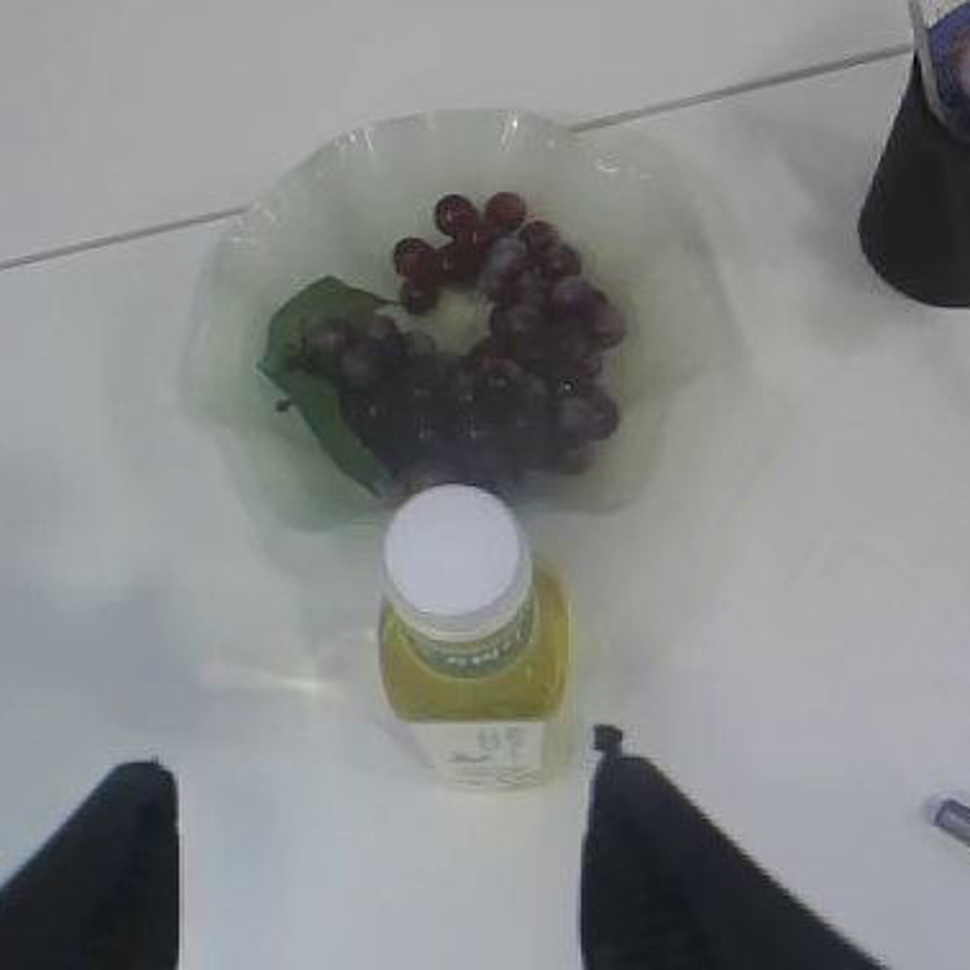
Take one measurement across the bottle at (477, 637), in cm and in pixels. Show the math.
Actual size ≈ 5.9 cm
Edges: (380, 637), (566, 637)
Apparent size = 566 - 380 = 186 px
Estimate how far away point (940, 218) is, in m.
0.514
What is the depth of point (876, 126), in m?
0.603
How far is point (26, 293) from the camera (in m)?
0.647
